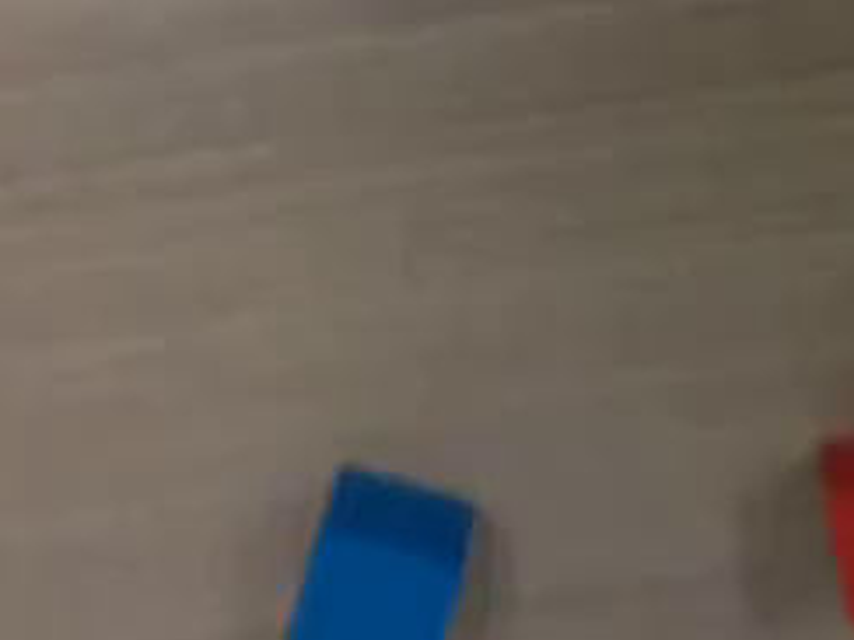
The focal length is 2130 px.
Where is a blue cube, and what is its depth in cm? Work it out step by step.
Location: (383, 578)
Edges: (309, 559), (456, 604)
Span in the image = sqrt((456 - 309)**2 + (604 - 559)**2) = 154 px
Physical span ~ 2.5 cm
Distance from the camera = focal length * physical span / span in the image = 2130 * 2.5 / 154 = 34.6 cm
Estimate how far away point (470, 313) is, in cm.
37.1
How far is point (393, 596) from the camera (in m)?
0.353
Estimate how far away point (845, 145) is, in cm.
36.5
